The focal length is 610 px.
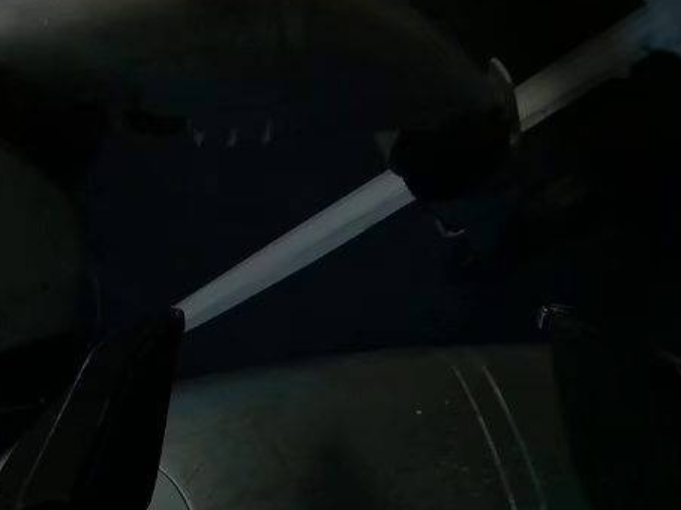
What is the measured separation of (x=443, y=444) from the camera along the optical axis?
204 millimetres

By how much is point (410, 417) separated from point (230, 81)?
16.2 centimetres

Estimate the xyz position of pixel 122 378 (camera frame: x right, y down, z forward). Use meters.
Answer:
(-0.030, 0.017, 0.082)

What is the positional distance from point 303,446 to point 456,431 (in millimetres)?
57

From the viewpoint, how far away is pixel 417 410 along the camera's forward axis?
0.687 ft

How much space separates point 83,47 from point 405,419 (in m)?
0.186

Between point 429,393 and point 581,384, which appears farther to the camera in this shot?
point 429,393

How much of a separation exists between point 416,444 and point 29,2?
0.707 ft

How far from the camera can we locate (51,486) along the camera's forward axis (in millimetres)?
66

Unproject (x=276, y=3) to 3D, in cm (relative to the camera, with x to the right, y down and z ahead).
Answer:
(-2.8, -11.1, 26.3)

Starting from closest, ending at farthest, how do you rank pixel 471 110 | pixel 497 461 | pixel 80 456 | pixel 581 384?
pixel 80 456 → pixel 581 384 → pixel 497 461 → pixel 471 110

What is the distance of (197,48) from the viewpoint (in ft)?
0.818

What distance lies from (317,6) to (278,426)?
0.621 feet

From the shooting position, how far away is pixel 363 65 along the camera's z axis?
296mm

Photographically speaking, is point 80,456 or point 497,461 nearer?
point 80,456

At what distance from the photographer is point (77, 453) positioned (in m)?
0.070

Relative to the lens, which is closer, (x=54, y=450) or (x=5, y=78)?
(x=54, y=450)

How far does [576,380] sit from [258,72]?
0.211 metres

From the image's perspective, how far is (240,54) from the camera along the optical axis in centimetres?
26.1

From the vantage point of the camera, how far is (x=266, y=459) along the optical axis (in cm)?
17.4

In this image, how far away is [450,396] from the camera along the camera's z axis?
8.58 inches

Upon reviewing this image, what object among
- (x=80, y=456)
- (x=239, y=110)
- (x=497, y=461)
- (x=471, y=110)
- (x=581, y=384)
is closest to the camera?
(x=80, y=456)

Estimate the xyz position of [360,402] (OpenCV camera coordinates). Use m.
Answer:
(0.007, 0.049, 0.203)
